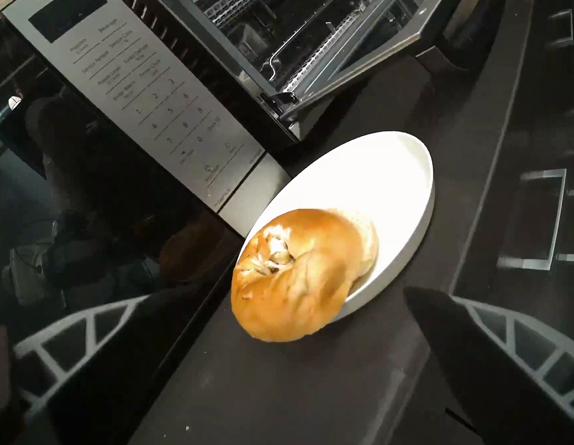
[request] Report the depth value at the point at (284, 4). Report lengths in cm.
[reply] 38.9
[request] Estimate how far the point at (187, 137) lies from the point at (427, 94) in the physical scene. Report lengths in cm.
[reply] 23.6
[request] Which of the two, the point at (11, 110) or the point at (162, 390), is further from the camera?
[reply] point at (162, 390)
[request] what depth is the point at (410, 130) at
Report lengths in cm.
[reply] 27.6
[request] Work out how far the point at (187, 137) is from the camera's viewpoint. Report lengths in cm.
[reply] 28.5
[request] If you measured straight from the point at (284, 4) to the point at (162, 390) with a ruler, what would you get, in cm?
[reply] 46.0
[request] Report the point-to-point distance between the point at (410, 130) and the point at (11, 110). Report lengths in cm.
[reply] 32.7
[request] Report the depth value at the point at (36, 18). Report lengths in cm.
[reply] 21.1
